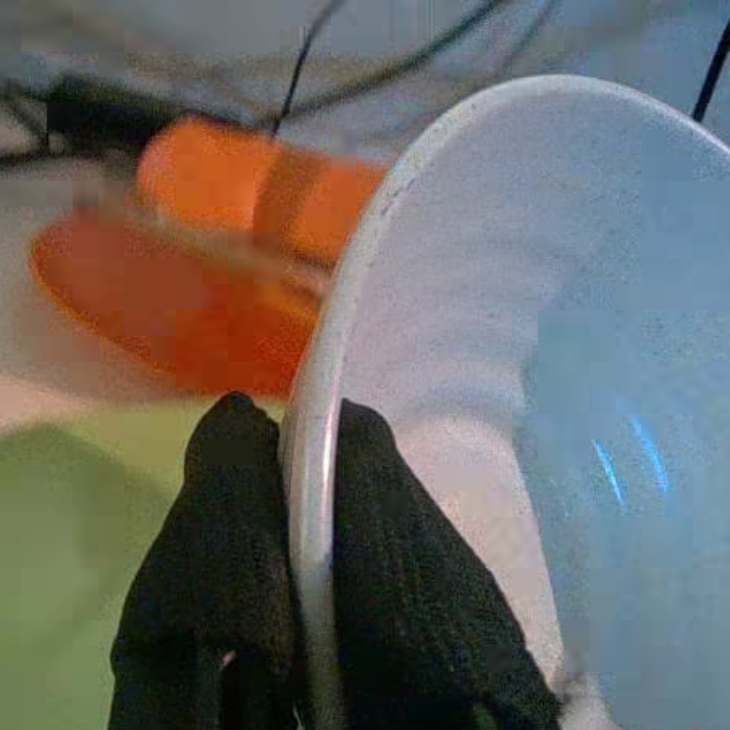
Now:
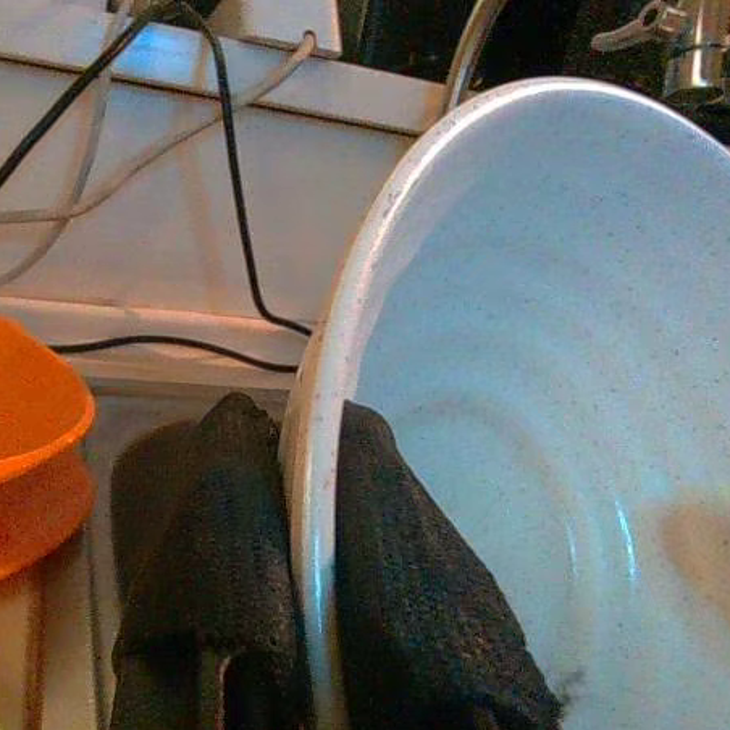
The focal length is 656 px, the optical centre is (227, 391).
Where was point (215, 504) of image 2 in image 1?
on the gripper
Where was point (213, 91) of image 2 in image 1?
out of view
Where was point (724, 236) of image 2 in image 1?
out of view
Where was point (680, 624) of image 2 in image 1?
out of view
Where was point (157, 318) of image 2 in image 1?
hidden
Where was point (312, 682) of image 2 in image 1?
on the gripper
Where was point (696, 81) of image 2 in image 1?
out of view
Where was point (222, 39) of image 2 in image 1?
out of view
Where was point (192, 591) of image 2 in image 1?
on the gripper
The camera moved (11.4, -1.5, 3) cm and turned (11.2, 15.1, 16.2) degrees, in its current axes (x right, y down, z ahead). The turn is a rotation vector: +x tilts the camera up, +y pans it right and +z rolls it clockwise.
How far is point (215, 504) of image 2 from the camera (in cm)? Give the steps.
Match in image 1: it moves with the camera, so can't triangulate
Estimated depth ≈ 6.8 cm
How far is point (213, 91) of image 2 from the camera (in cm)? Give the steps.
Match in image 1: out of view, so can't triangulate
Estimated depth ≈ 44.9 cm
